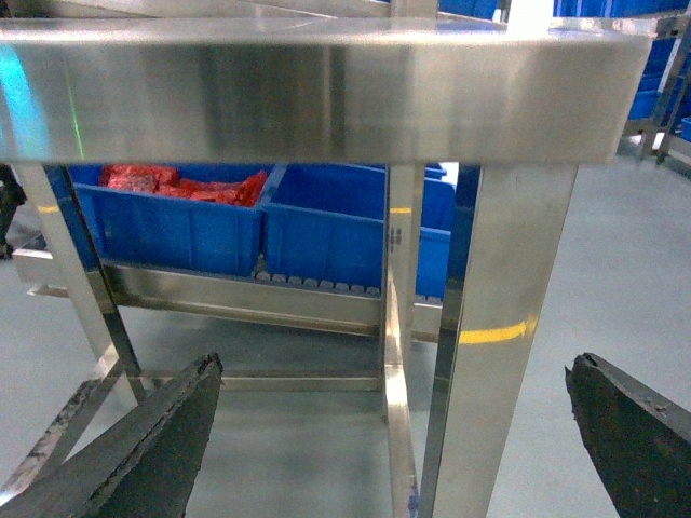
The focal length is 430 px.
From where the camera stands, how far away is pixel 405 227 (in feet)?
2.440

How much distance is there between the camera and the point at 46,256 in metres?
0.895

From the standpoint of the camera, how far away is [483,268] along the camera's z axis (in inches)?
7.16

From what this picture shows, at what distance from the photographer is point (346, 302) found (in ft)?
3.091

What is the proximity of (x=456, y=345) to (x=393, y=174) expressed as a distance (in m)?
0.525

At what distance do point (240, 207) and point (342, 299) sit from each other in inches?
11.40

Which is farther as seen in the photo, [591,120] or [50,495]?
[591,120]

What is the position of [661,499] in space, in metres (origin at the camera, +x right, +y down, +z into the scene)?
(0.053, 0.040, 0.073)

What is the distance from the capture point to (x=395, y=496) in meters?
0.658

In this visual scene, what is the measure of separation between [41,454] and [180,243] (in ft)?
1.459

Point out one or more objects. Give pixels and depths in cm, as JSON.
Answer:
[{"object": "table leg", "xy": [492, 356], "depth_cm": 20.4}]

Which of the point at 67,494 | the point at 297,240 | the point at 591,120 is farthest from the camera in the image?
the point at 297,240

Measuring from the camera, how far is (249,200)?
1.049 metres

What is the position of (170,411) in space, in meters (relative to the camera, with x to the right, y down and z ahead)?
(-0.034, 0.027, 0.080)

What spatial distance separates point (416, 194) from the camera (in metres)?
0.725

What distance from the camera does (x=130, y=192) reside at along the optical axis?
0.871m

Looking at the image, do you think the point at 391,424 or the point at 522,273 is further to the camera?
the point at 391,424

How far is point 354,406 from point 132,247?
61.8 cm
